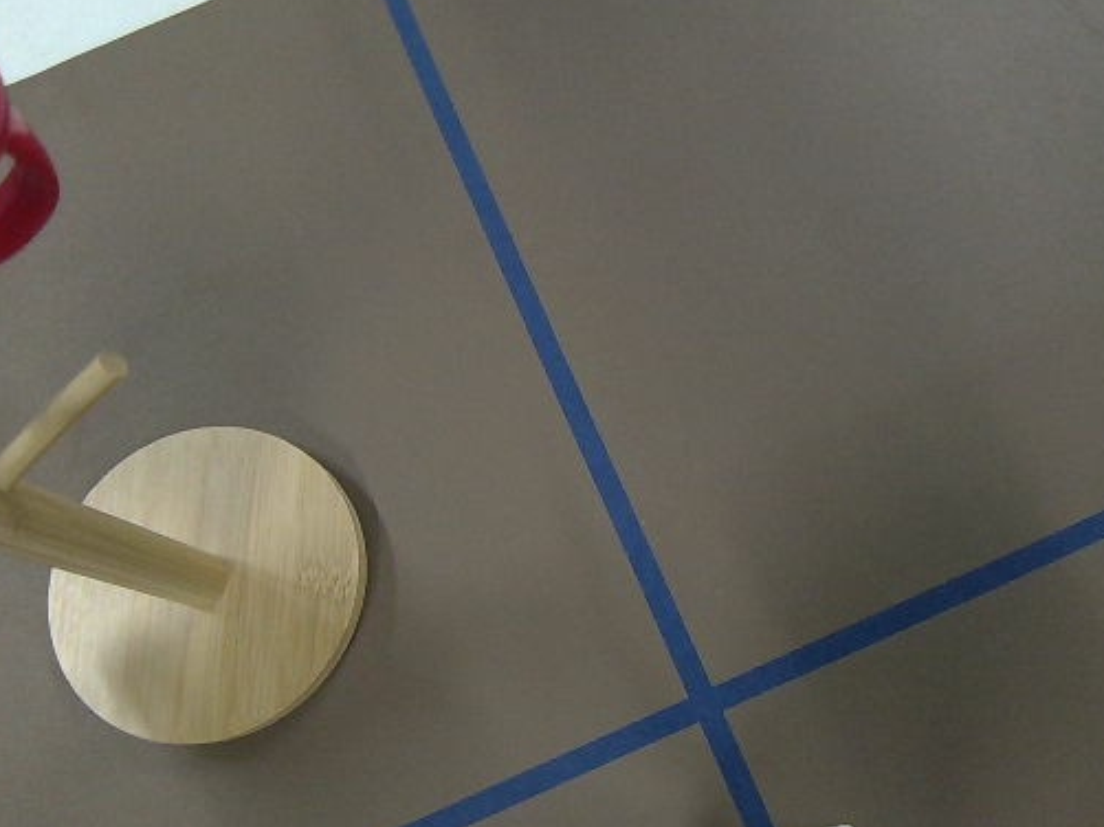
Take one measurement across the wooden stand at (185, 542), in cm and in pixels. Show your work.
Actual size: about 12.3 cm
Edges: (58, 656), (293, 446)
Size in the image = sqrt((293 - 58)^2 + (656 - 446)^2) = 315 px
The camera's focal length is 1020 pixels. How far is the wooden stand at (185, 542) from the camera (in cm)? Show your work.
Depth = focal length * actual size / size in the image = 1020 * 12.3 / 315 = 39.8 cm
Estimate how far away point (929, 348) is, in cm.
42.2
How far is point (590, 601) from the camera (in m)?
0.406
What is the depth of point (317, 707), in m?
0.404
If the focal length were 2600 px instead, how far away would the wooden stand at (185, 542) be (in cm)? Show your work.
Depth = focal length * actual size / size in the image = 2600 * 12.3 / 315 = 101.5 cm
